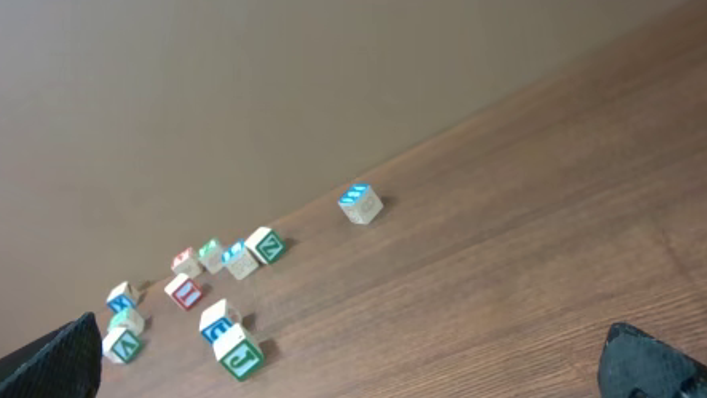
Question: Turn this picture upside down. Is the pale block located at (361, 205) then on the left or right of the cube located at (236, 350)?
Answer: Left

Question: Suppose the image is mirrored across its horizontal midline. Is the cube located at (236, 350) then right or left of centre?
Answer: Left

